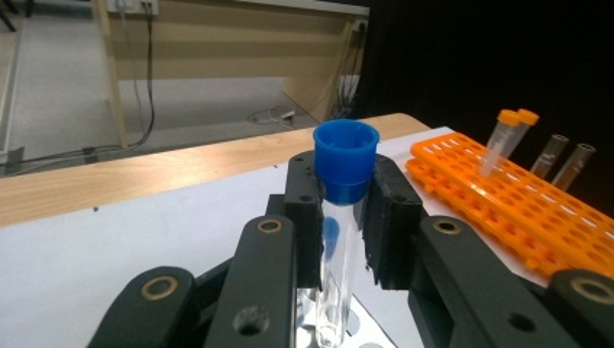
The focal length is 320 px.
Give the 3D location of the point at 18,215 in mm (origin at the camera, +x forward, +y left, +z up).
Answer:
(298, 276, -39)

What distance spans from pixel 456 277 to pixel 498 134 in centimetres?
36.8

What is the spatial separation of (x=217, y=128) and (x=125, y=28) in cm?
68.7

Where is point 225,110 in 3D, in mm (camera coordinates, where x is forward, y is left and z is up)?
(1985, 516, 399)

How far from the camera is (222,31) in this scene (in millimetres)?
1407

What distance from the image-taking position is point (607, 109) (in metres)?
0.856

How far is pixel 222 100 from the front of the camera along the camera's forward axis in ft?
6.870

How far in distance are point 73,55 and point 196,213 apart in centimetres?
269.2

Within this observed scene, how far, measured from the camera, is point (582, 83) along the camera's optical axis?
0.891m

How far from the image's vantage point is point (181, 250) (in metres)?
0.278

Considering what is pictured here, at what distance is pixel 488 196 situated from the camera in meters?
0.358

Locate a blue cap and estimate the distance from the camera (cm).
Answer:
[346,157], 8.5 cm

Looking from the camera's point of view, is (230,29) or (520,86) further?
(230,29)

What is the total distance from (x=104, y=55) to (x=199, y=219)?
129.9 centimetres

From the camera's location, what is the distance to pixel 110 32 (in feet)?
3.946

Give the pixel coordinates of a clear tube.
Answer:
(338, 239)

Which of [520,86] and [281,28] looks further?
[281,28]

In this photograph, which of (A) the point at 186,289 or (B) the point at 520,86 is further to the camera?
(B) the point at 520,86

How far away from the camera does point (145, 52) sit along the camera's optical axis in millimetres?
1297
